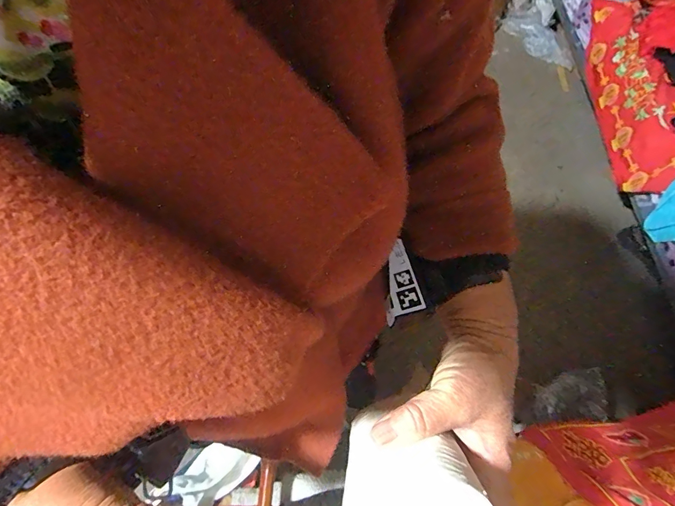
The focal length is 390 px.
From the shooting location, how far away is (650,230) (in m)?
1.094

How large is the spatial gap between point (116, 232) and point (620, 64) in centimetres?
158.2

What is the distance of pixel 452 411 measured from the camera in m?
0.226

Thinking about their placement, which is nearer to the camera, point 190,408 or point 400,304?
point 190,408

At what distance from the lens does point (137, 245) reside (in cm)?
11.9

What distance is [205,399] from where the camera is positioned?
151 mm

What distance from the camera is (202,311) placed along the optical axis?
0.135 metres

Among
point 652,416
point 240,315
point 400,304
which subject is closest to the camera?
point 240,315

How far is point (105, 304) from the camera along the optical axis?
0.399 feet

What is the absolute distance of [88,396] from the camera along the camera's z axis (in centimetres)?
13.9

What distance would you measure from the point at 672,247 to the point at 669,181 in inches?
7.27

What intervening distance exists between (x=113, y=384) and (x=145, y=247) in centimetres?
5.3

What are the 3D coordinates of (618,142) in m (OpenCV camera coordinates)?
(0.882, -0.346, 1.194)

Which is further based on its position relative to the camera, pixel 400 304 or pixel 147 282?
pixel 400 304

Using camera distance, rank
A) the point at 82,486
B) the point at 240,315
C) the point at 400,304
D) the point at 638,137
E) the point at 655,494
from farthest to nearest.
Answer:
the point at 638,137 > the point at 655,494 > the point at 400,304 > the point at 82,486 > the point at 240,315

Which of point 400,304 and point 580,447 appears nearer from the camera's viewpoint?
point 400,304

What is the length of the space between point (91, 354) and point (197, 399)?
40 millimetres

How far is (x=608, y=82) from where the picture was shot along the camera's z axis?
1248 millimetres

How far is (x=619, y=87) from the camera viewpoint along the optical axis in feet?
3.932

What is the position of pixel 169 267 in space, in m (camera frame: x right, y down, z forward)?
(-0.052, 0.005, 0.125)

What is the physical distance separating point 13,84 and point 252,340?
0.345 ft

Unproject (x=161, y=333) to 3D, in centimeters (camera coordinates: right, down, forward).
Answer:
(-5.8, 2.7, 13.3)
